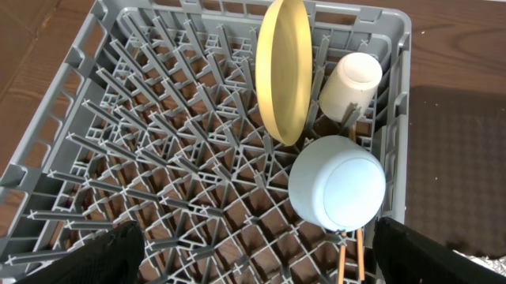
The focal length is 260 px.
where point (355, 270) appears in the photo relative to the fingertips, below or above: Below
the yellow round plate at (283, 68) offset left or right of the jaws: Right: 0.038 m
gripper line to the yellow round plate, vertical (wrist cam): Up: 0.010 m
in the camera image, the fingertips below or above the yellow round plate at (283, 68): Below
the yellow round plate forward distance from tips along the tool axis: 0.281 m
